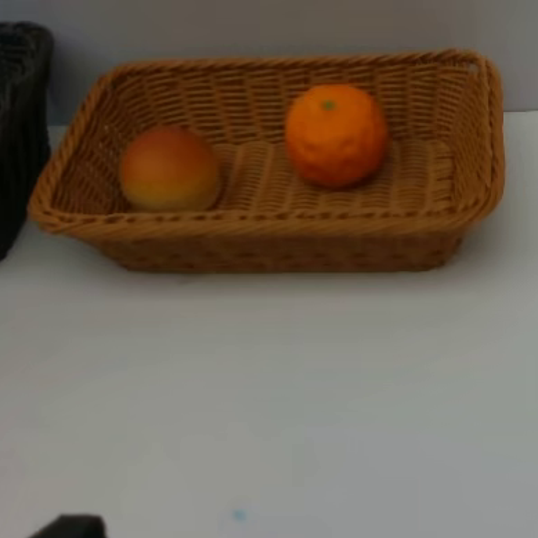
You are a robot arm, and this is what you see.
How long is the tan basket at pixel column 270, row 242 physically (centimetres)? 28.8 centimetres.
Camera distance of the tan basket at pixel column 270, row 242 (centimetres)? 51.8 centimetres.
